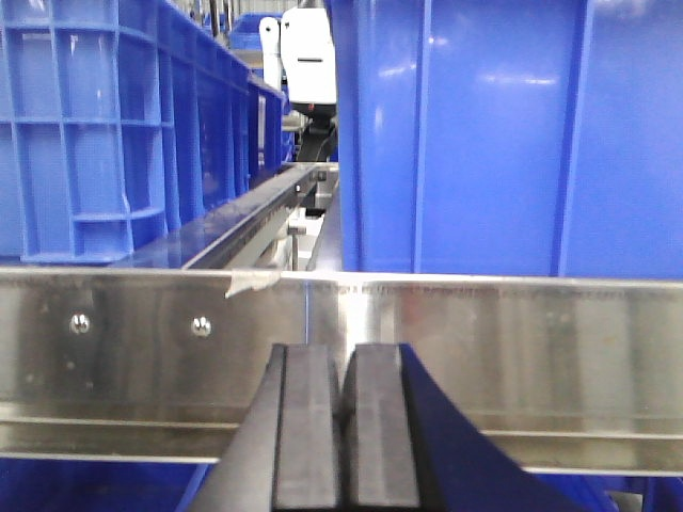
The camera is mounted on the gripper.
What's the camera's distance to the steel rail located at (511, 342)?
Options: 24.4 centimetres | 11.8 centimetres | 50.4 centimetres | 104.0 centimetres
24.4 centimetres
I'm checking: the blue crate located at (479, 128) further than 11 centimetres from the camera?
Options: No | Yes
Yes
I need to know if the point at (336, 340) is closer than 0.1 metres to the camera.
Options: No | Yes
No
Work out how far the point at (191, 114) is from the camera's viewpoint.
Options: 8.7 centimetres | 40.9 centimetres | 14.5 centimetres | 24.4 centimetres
40.9 centimetres
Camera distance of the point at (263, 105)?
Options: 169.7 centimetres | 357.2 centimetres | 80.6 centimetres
80.6 centimetres
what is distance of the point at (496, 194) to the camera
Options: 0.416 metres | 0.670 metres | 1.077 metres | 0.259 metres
0.259 metres
